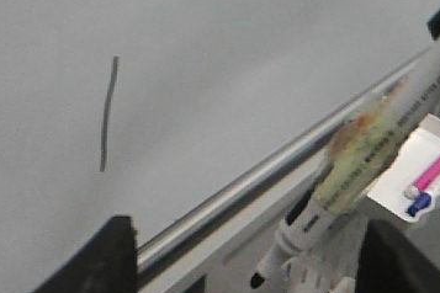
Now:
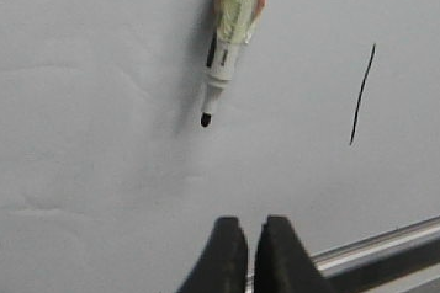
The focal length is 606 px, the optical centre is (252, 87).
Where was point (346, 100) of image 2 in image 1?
[87, 127]
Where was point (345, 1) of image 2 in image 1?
[58, 18]
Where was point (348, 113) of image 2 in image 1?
[91, 141]
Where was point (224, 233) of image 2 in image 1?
on the gripper
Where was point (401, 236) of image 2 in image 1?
[181, 225]
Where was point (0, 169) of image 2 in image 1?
out of view
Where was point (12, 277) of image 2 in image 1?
out of view
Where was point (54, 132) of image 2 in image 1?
out of view
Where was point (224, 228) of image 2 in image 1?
on the gripper
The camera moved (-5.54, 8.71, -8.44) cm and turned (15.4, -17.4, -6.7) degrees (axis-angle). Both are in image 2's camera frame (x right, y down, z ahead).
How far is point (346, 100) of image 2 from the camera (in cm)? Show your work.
Same point in image 1: (87, 127)
Lens distortion: small
Corrected for the turn = (87, 127) rotated by (-15.4, 17.4, 6.7) degrees = (259, 284)
Disparity in y = 284 - 100 = 184 px
Pixels from centre = 284 - 87 = 197 px
Depth = (focal length * move down - pixels from centre * move ahead) / disparity = (606 * 8.71 - 197 * (-8.44)) / 184 = (5278.26 - (-1662.68)) / 184 = 6940.94 / 184 = 37.7 cm
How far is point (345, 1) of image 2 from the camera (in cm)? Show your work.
Same point in image 1: (58, 18)
Lens distortion: small
Corrected for the turn = (58, 18) rotated by (-15.4, 17.4, 6.7) degrees = (248, 172)
Disparity in y = 172 - 1 = 171 px
Pixels from centre = 172 - 87 = 85 px
Depth = (focal length * move down - pixels from centre * move ahead) / disparity = (606 * 8.71 - 85 * (-8.44)) / 171 = (5278.26 - (-717.4)) / 171 = 5995.66 / 171 = 35.1 cm
